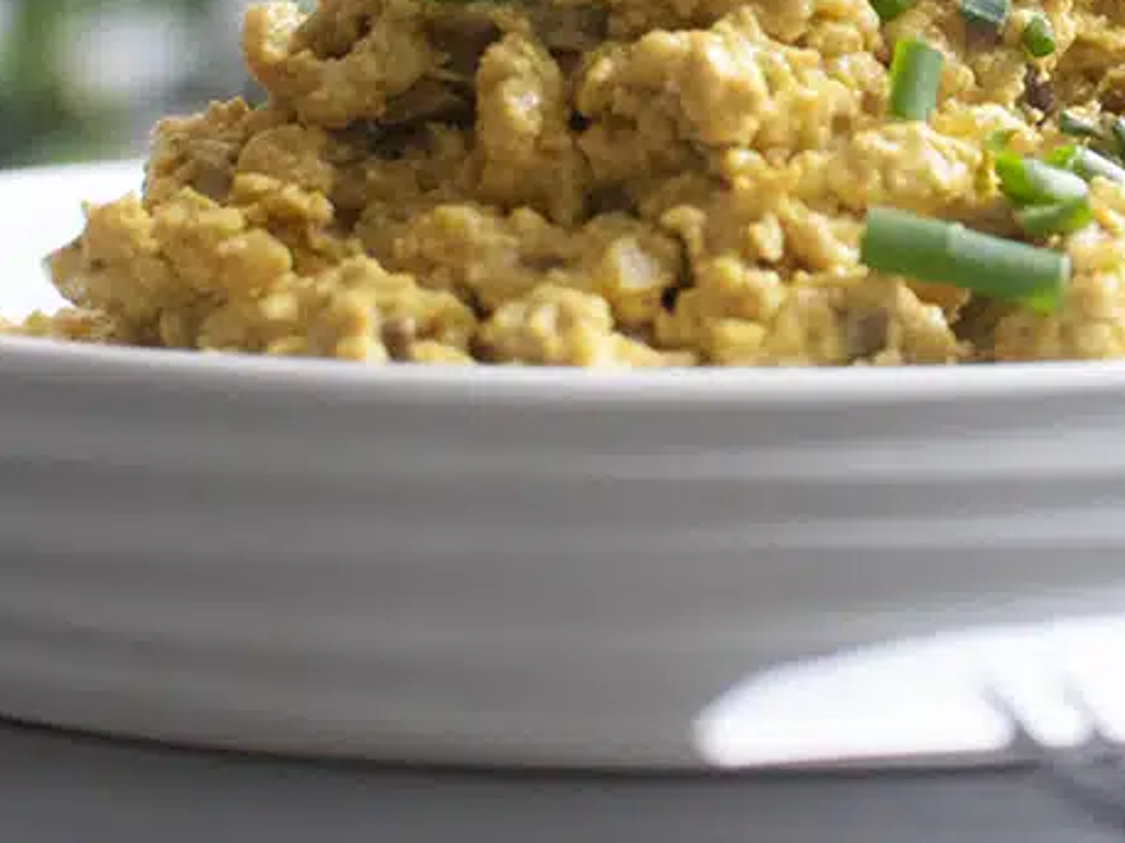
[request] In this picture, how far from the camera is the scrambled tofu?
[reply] ~37.4 cm
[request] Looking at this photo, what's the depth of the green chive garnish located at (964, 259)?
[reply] ~36.1 cm
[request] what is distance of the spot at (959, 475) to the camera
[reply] ~33.3 cm
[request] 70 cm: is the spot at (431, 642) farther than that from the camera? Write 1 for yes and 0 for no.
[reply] 0
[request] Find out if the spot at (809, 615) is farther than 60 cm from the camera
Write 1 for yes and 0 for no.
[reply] 0
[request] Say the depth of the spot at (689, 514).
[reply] ~33.1 cm
